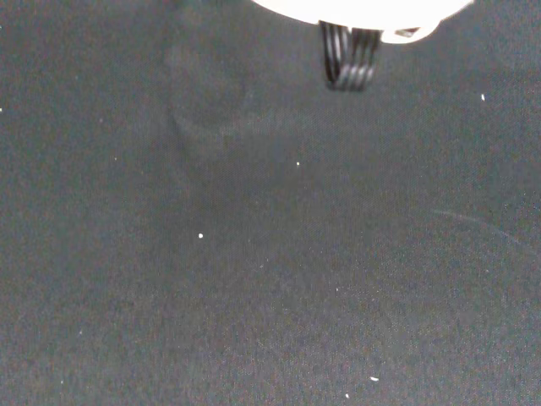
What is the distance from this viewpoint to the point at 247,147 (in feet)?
0.767

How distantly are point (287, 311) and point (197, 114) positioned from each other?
0.099m

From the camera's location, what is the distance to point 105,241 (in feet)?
0.777

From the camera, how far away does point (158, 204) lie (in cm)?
23.6

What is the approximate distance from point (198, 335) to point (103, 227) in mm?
65

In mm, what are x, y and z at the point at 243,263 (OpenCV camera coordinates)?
(-14, 27, 233)

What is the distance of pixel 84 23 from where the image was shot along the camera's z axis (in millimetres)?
238

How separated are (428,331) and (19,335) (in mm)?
186

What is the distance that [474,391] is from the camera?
227 millimetres

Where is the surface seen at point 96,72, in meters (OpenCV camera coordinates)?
(-0.081, -0.060, 0.239)

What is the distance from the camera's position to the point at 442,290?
22.9cm

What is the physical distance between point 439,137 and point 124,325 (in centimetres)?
16.5

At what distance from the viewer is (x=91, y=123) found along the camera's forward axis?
23.8 centimetres

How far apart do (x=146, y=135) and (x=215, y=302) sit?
82mm

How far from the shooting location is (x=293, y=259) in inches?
9.13

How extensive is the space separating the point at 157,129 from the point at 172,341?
0.318 ft

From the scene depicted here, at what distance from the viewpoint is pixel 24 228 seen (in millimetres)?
239

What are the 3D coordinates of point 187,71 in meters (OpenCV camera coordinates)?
(-0.039, -0.060, 0.236)
